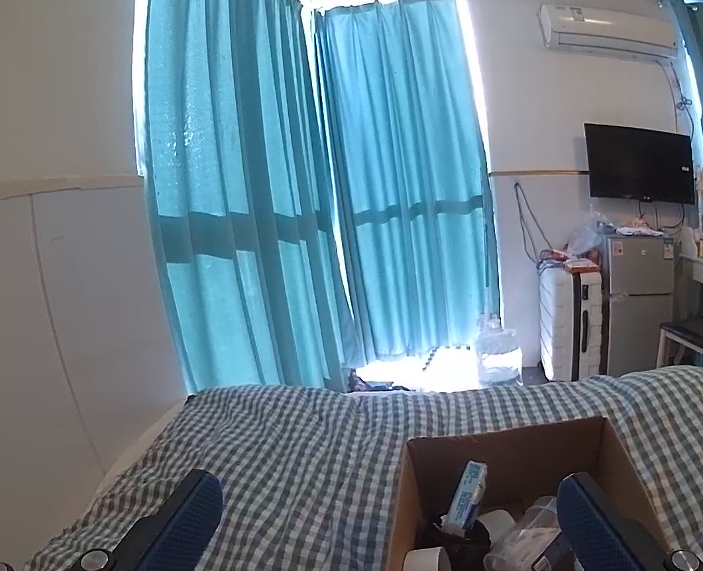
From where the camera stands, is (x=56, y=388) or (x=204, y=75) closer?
(x=56, y=388)

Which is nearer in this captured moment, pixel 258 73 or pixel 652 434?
pixel 652 434

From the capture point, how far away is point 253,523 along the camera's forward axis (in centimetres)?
40.8

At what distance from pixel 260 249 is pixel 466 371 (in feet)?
3.614

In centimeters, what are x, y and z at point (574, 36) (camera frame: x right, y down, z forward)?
(120.5, -152.7, 178.3)

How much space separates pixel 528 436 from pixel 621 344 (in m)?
1.833

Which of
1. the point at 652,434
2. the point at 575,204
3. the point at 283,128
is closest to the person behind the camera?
the point at 652,434

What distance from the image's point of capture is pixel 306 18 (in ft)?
7.232

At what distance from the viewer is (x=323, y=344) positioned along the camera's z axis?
2.016m

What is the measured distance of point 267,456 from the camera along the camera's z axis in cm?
54.6

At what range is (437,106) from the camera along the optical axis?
228.4cm

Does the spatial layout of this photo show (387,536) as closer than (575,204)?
Yes

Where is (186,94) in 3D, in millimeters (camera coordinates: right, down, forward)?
(-527, -626, 1126)

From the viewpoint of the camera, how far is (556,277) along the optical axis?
5.902 feet

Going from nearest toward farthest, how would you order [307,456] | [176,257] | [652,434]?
[652,434] → [307,456] → [176,257]

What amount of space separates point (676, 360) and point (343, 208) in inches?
90.97

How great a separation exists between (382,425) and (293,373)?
115.2cm

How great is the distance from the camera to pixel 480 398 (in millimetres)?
623

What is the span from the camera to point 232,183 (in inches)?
53.89

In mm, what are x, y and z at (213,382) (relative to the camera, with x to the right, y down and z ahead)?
(-447, 296, 1230)

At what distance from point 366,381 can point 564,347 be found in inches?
43.65

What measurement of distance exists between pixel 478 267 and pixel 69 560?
2405 mm

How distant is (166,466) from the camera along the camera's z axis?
1.841ft
